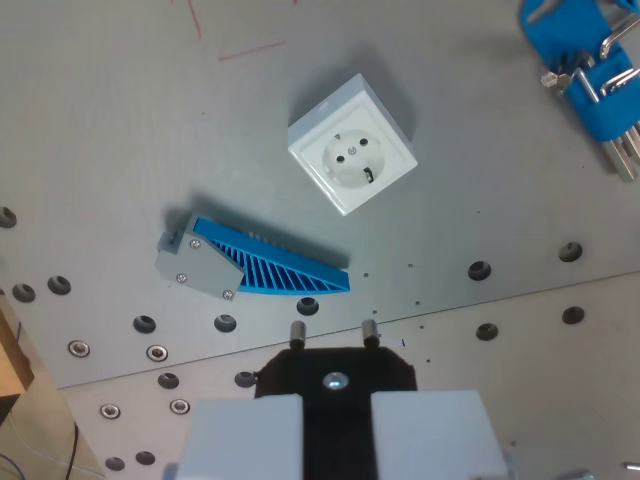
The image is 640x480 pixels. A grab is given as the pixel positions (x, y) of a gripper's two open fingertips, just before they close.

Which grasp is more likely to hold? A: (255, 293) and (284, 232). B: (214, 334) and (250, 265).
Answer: A

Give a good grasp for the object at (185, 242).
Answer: [[239, 295], [270, 230]]

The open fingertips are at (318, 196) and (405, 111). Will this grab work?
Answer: Yes

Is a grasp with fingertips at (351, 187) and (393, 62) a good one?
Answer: No

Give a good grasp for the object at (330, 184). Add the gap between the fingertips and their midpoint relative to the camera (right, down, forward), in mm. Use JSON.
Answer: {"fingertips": [[303, 178], [401, 105]], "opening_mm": 82, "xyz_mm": [20, -73, 407]}

